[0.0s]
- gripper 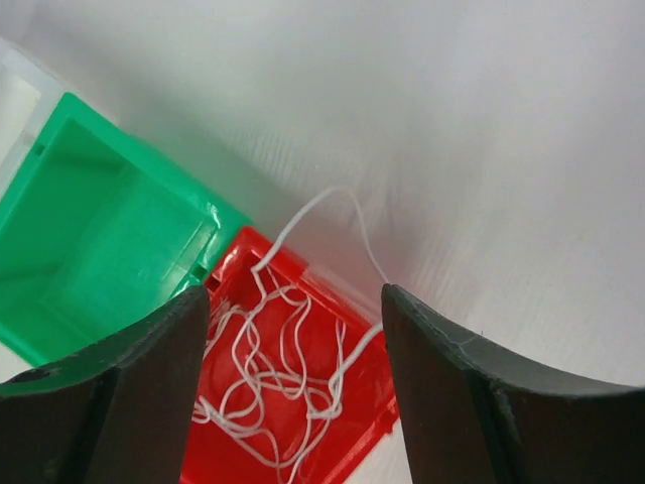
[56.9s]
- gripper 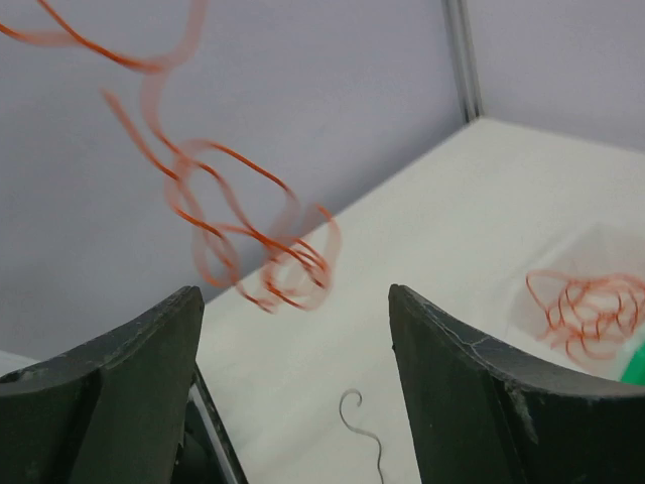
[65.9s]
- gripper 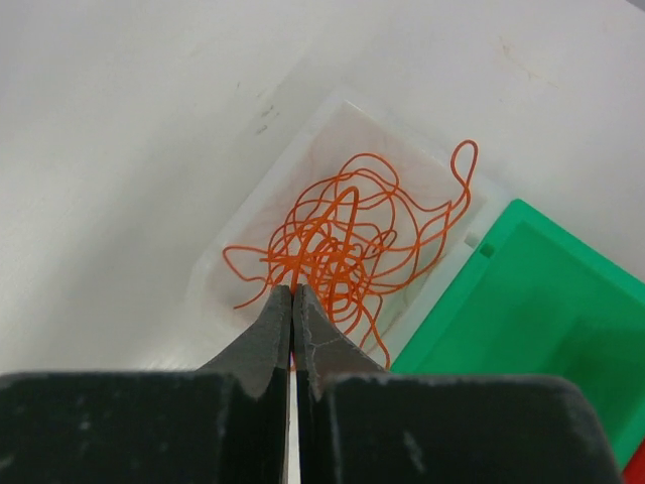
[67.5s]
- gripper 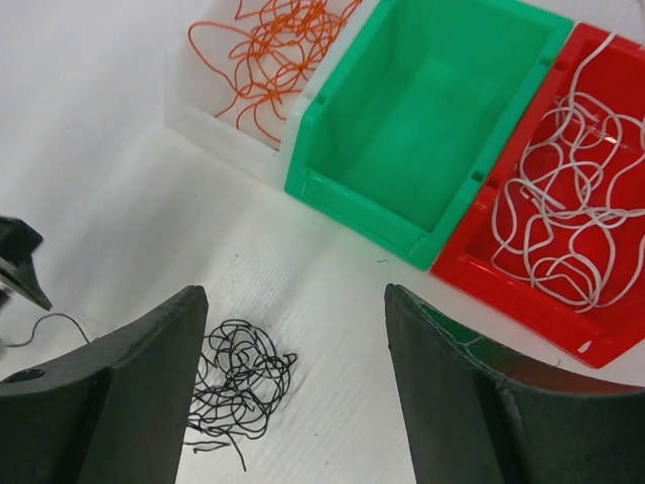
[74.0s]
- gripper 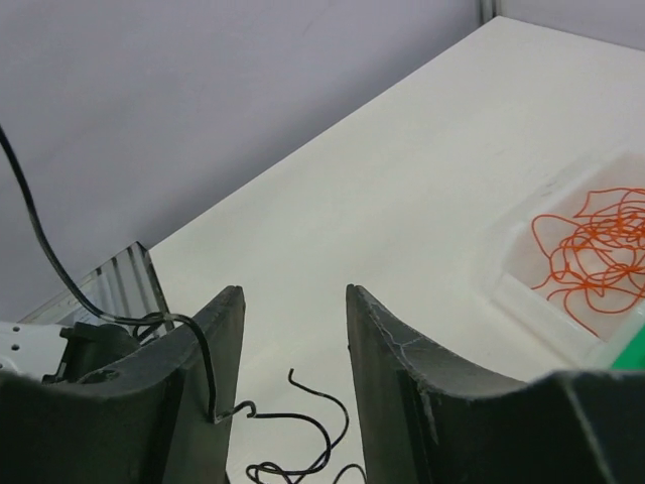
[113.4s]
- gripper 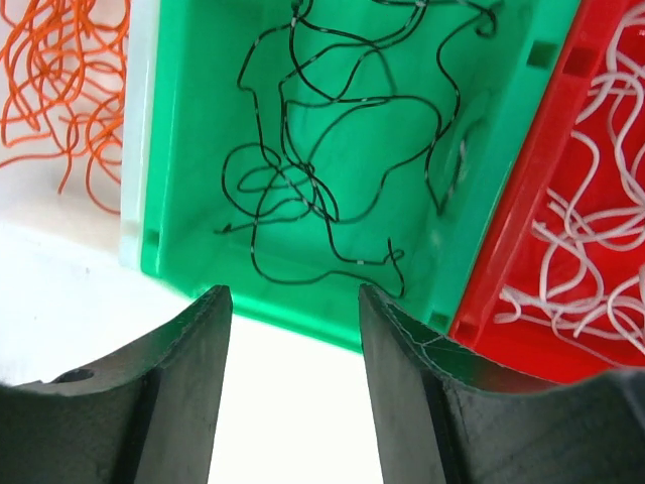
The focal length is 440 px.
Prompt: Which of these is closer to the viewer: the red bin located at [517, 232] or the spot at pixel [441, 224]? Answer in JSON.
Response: {"result": "red bin located at [517, 232]"}

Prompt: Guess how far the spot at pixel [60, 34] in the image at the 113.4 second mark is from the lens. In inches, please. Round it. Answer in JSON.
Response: {"result_in": 8}

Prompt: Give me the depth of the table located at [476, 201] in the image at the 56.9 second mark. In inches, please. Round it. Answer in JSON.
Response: {"result_in": 27}

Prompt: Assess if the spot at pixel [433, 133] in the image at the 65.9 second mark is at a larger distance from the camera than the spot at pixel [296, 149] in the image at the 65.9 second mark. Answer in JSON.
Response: {"result": true}

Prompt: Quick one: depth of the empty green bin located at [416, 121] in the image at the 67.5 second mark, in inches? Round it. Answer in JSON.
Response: {"result_in": 14}

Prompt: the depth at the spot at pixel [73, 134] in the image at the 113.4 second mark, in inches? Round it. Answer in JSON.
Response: {"result_in": 9}

